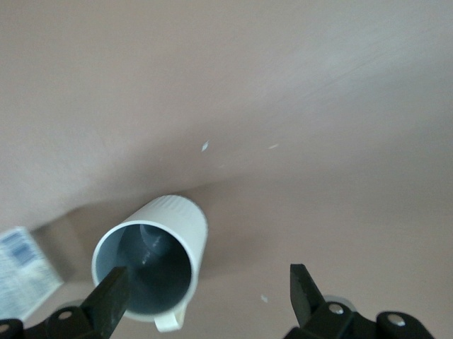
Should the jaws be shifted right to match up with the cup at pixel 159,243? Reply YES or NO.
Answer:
NO.
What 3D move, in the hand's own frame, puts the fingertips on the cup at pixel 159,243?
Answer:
6.0 cm left, 3.1 cm down, 12.2 cm forward.
